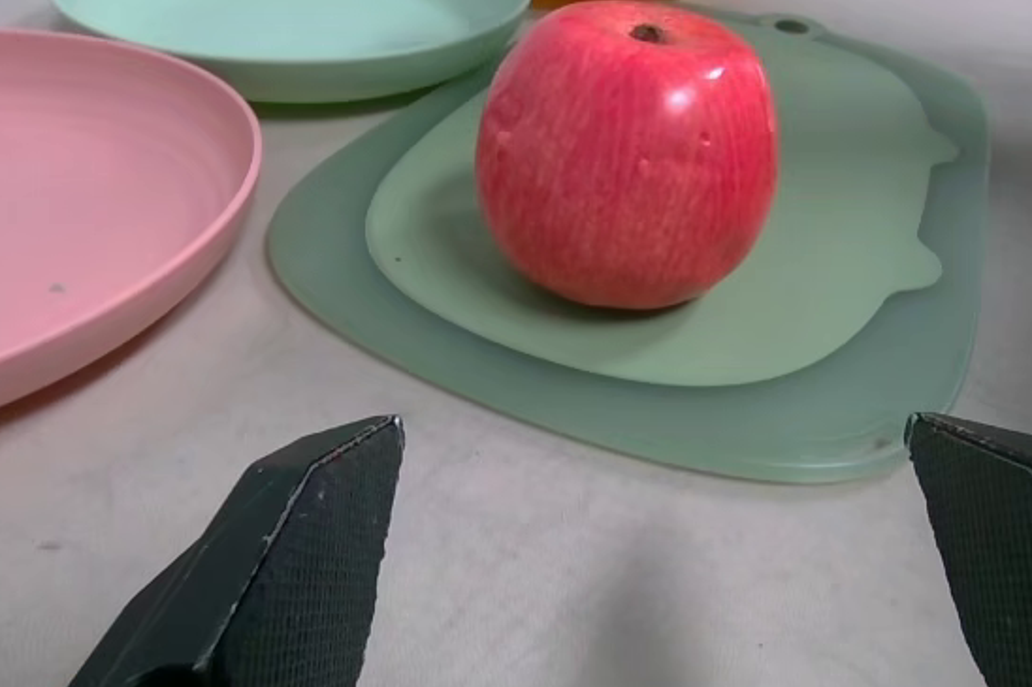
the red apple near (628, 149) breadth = 2.8 inches
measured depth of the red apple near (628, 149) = 6.3 inches
